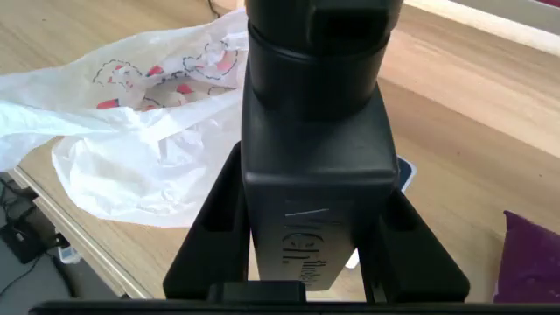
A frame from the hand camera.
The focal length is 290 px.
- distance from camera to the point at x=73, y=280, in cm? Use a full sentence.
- Along the camera's viewing axis, the point at x=73, y=280 is 104.4 centimetres out.
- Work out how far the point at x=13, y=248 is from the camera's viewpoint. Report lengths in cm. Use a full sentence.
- The point at x=13, y=248 appears at a camera distance of 108.4 centimetres.
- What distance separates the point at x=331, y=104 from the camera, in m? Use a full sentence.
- Along the camera's viewing axis, the point at x=331, y=104 is 0.067 metres out.
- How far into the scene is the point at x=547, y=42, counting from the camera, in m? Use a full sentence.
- The camera sees the point at x=547, y=42 at a depth of 0.292 metres.
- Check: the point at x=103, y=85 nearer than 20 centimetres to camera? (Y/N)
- N
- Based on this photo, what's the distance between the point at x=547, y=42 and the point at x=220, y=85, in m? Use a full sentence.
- A straight line from the point at x=547, y=42 to the point at x=220, y=85 would be 0.399 metres long.
